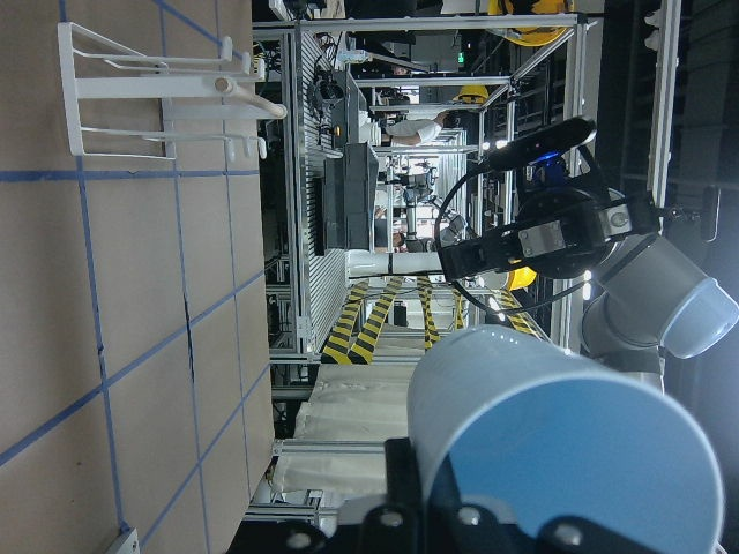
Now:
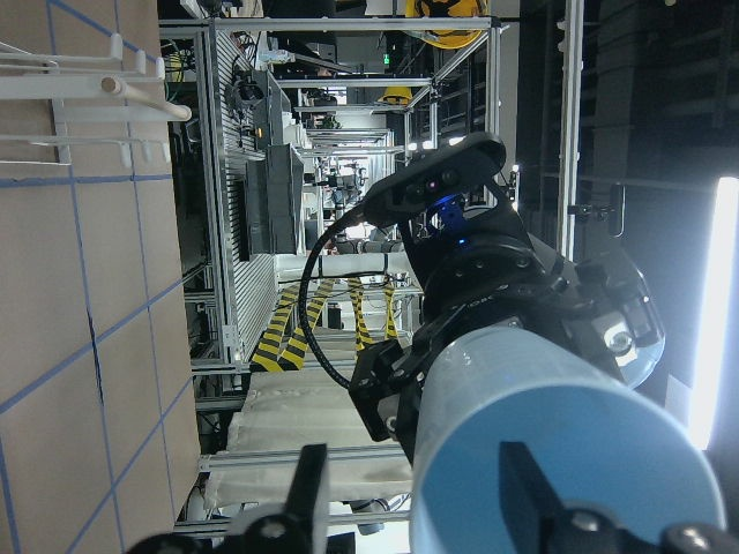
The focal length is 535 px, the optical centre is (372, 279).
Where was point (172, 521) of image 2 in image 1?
[248, 501]
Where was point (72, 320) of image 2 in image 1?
[171, 303]
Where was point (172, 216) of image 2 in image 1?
[257, 210]
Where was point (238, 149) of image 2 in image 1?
[317, 147]
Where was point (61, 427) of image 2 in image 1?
[159, 402]
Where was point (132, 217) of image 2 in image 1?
[223, 210]
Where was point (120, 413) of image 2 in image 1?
[208, 394]
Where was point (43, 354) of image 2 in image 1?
[147, 334]
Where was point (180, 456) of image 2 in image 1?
[257, 439]
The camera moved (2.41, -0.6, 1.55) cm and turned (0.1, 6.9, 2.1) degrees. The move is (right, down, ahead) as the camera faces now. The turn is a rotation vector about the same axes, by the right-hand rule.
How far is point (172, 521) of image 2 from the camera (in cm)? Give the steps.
Same point in image 1: (248, 501)
Lens distortion: small
Corrected for the turn = (248, 501) rotated by (-0.1, -6.9, -2.1) degrees = (186, 516)
Shift in x = 186 − 172 = 14 px
Pixels from centre = 186 − 372 = -186 px
Depth = (focal length × move right − pixels from centre × move ahead) ÷ shift = (535 × 2.41 − (-186) × 1.55) ÷ 14 = (1289.35 − (-288.3)) ÷ 14 = 1577.65 ÷ 14 = 112.7 cm
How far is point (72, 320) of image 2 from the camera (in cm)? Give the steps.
Same point in image 1: (171, 303)
Lens distortion: small
Corrected for the turn = (171, 303) rotated by (-0.1, -6.9, -2.1) degrees = (95, 314)
Shift in x = 95 − 72 = 23 px
Pixels from centre = 95 − 372 = -277 px
Depth = (focal length × move right − pixels from centre × move ahead) ÷ shift = (535 × 2.41 − (-277) × 1.55) ÷ 23 = (1289.35 − (-429.35)) ÷ 23 = 1718.7 ÷ 23 = 74.7 cm
